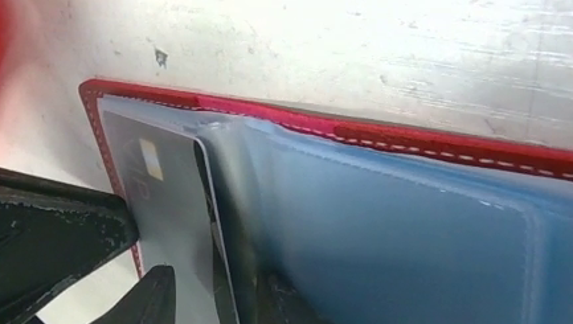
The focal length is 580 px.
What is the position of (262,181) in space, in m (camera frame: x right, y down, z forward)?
(-0.006, 0.005, 0.133)

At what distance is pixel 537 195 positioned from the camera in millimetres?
88

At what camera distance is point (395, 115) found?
10.4cm

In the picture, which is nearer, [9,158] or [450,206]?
[450,206]

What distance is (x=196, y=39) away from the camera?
133mm

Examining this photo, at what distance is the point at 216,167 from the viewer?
0.450 feet

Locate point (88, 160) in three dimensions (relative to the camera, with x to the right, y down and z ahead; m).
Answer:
(-0.072, -0.001, 0.203)

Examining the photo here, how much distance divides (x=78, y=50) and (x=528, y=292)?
140 mm

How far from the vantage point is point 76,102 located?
0.622 ft

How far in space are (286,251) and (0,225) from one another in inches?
3.28

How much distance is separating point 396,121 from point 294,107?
0.94 inches

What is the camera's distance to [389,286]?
4.55 inches

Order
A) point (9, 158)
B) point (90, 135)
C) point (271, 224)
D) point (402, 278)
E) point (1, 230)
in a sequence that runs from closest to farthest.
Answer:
point (402, 278) < point (271, 224) < point (1, 230) < point (90, 135) < point (9, 158)

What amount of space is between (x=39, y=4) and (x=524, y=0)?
14.9 cm

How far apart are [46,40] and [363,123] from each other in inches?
4.90

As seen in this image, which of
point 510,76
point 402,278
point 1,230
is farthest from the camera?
point 1,230

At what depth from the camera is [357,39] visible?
10.3 centimetres

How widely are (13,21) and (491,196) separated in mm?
174

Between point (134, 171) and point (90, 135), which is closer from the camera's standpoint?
point (134, 171)

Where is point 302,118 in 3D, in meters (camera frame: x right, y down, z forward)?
(0.003, -0.009, 0.119)

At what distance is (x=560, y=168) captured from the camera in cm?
8.7

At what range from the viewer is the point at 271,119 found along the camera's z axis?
0.12 meters

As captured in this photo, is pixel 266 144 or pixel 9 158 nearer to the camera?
pixel 266 144
